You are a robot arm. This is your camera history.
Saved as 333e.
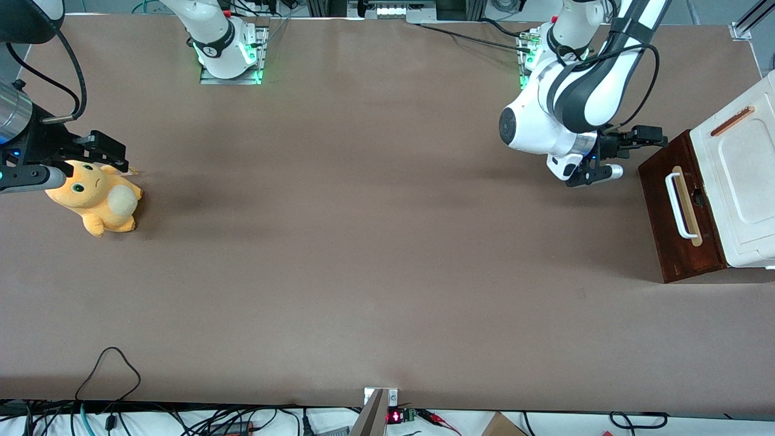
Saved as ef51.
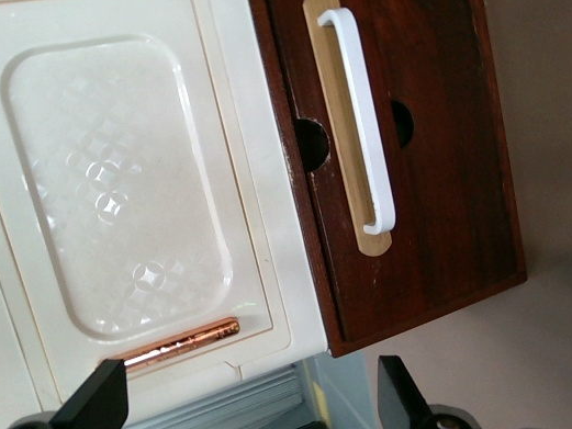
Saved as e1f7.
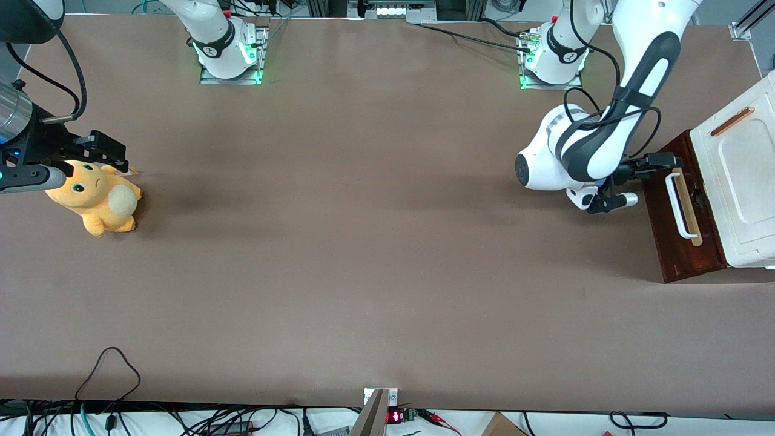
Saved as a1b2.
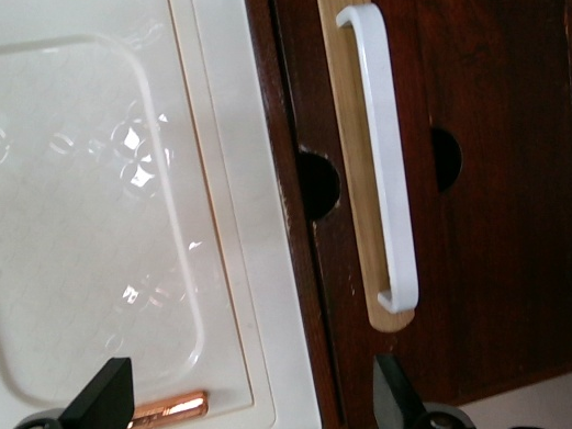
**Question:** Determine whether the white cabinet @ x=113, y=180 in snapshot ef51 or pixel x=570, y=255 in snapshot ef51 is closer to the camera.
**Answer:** The white cabinet @ x=113, y=180 in snapshot ef51.

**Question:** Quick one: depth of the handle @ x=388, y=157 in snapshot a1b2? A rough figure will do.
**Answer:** 216 mm.

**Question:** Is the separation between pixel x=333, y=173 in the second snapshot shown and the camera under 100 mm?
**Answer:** Nope.

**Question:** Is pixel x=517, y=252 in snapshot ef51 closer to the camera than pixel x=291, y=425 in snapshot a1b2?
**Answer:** Nope.

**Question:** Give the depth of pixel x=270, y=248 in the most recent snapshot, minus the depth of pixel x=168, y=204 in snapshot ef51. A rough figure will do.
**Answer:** -48 mm.

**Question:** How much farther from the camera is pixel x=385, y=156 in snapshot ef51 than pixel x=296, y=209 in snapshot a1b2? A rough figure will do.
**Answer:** 93 mm.

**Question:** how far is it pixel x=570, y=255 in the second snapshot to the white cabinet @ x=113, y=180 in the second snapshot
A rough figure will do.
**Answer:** 366 mm.

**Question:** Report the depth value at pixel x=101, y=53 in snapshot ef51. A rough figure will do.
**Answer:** 284 mm.

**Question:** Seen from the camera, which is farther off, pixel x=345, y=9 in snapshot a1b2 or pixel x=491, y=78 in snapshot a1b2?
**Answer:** Pixel x=491, y=78 in snapshot a1b2.

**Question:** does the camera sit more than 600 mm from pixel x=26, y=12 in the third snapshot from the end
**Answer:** Nope.

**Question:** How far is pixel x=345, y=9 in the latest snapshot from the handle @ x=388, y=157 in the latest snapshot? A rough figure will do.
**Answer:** 80 mm.

